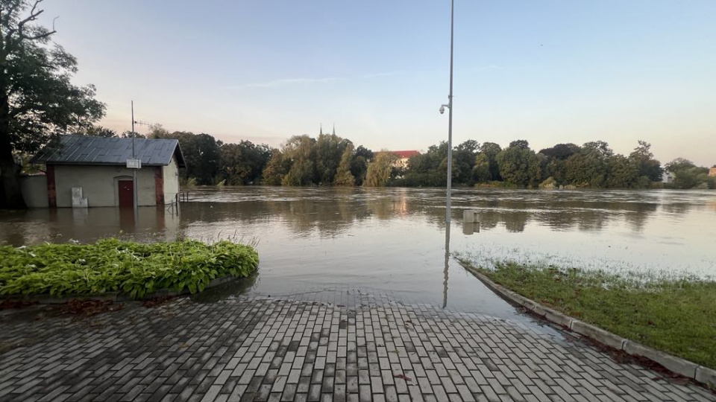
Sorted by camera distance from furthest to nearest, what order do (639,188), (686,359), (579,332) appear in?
(639,188) → (579,332) → (686,359)

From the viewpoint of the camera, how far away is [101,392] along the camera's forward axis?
3.02 m

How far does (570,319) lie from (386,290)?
2.97 meters

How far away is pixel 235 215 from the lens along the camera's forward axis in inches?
744

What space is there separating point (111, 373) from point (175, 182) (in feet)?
89.0

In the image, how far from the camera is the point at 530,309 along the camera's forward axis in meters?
5.39

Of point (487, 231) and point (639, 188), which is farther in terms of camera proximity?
point (639, 188)

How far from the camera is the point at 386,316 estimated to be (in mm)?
4930

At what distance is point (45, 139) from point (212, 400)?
25.2 meters

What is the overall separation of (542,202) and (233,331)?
33441mm

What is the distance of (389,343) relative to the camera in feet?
13.2

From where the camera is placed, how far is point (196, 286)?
595cm

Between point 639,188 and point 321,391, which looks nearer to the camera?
point 321,391

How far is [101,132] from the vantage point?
179 feet

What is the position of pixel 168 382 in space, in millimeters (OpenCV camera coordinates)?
(-1819, 1740, 3189)

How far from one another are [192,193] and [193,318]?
4357 cm

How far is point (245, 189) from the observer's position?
5722cm

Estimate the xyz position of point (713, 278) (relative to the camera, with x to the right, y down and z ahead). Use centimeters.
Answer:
(809, 176, 758)

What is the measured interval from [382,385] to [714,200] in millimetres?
54236

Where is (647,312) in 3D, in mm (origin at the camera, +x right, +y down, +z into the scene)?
(4425, 1703, 5082)

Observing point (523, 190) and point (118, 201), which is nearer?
point (118, 201)

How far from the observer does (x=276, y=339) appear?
411cm

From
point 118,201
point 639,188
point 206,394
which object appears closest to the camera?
point 206,394
